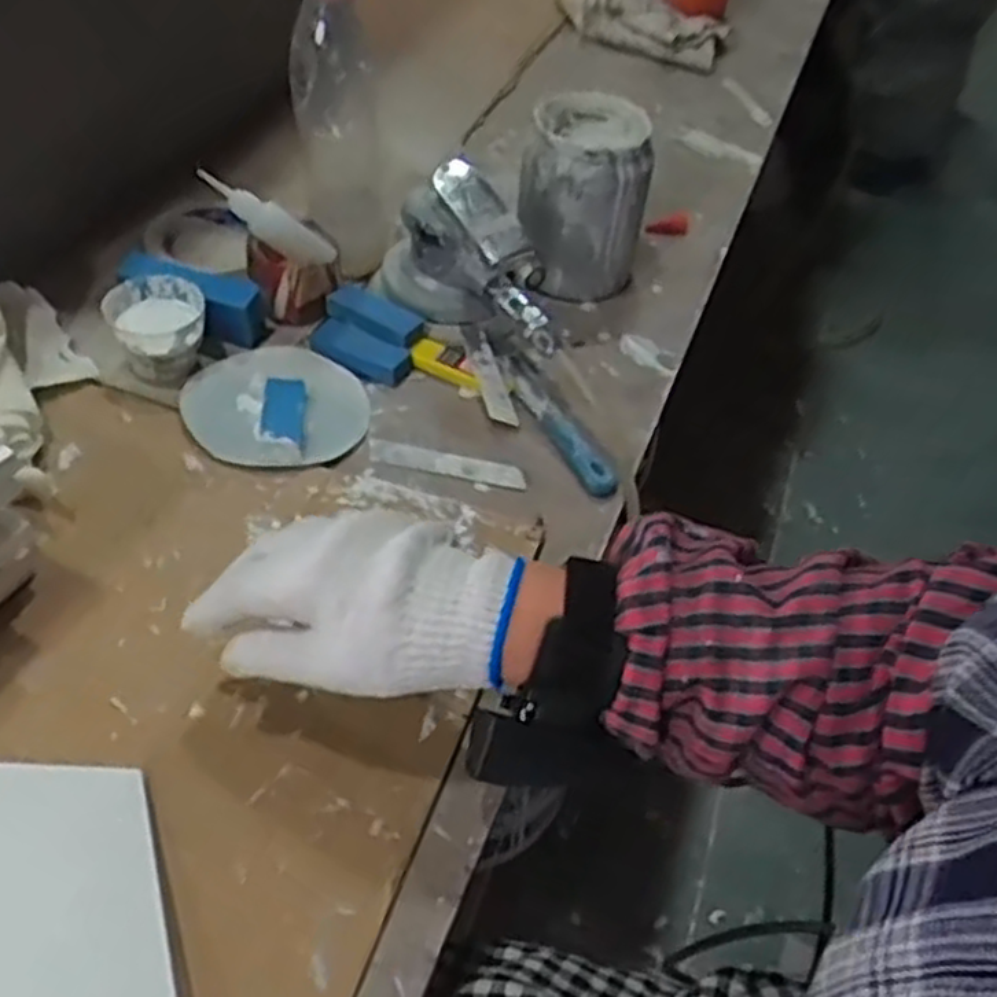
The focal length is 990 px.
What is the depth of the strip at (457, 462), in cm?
62.2
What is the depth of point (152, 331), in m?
0.627
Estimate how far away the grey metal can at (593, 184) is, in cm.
74.1
